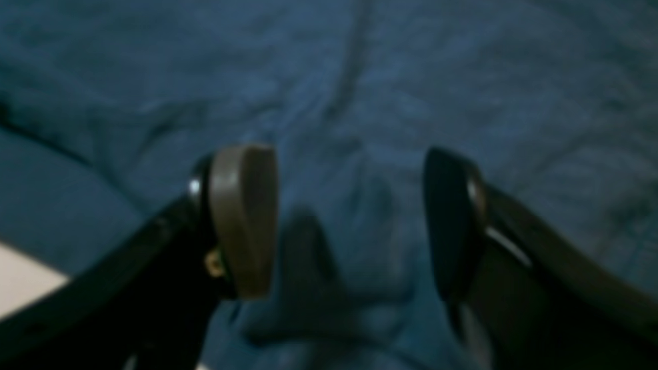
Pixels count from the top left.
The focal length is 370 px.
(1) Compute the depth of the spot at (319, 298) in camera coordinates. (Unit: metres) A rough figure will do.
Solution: 0.15 m
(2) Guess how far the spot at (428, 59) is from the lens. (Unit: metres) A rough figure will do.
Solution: 0.17 m
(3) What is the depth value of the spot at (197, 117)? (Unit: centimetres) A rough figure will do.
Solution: 17 cm
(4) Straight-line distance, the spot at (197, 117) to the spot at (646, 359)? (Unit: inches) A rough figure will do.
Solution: 7 in
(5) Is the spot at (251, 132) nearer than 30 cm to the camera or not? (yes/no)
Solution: yes
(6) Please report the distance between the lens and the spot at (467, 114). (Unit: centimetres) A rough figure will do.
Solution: 16 cm
